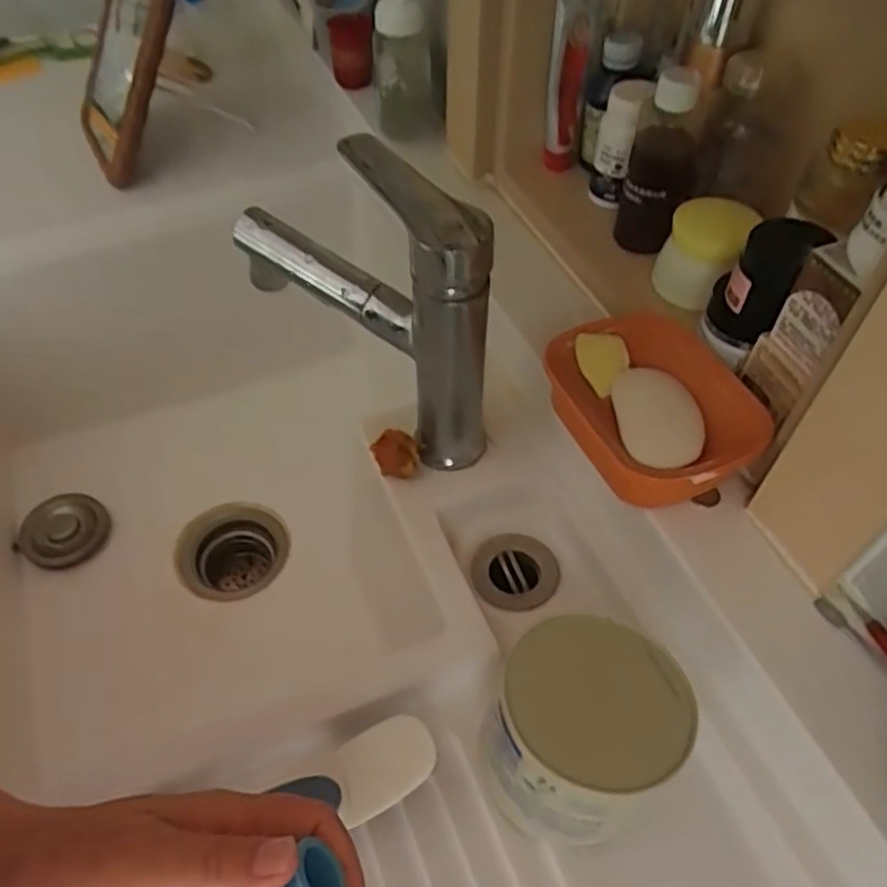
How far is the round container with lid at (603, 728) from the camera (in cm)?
35.8
